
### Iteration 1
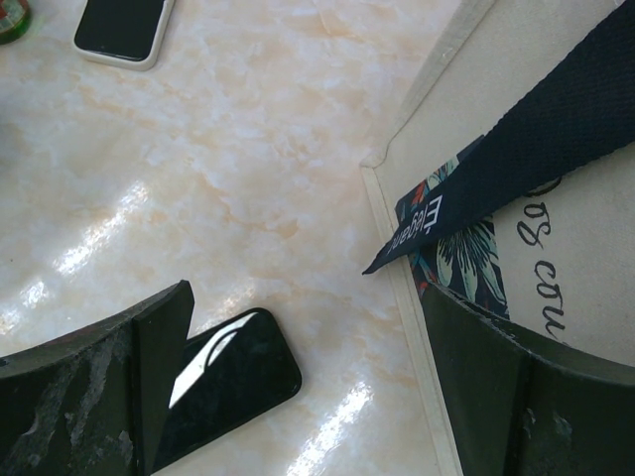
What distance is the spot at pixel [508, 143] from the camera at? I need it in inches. roughly 6.0 in
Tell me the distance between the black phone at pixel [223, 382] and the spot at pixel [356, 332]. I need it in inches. roughly 4.4 in

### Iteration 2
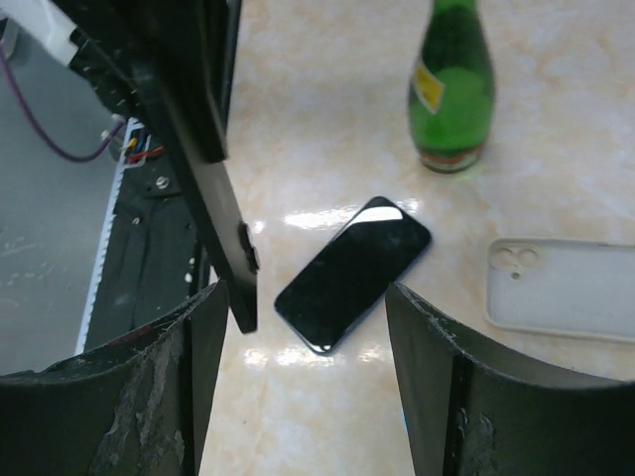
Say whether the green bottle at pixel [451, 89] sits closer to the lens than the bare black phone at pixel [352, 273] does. yes

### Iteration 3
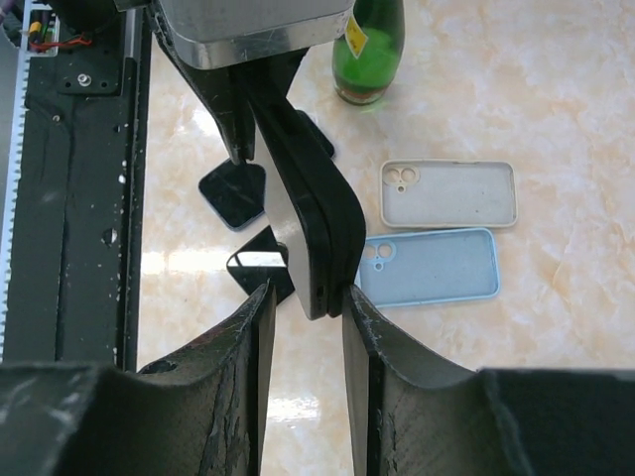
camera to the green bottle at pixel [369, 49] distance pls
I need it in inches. roughly 13.5 in
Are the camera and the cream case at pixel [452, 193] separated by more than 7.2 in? yes
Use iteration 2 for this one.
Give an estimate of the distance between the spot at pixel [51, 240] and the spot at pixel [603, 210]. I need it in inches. roughly 22.9 in
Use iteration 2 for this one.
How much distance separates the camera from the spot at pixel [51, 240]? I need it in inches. roughly 18.5 in
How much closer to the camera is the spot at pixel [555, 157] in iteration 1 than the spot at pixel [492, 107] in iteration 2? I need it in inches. 6.8 in
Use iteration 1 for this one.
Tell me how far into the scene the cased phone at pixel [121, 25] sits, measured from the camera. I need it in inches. roughly 13.9 in
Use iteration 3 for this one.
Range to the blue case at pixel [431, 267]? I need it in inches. roughly 16.5 in
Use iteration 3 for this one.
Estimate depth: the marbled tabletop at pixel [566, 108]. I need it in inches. roughly 17.7 in
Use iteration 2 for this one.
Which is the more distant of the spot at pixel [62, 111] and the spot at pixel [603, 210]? the spot at pixel [62, 111]
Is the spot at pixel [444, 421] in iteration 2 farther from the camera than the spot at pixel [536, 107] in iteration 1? no
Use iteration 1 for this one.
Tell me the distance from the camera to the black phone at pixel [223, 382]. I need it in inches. roughly 11.7 in
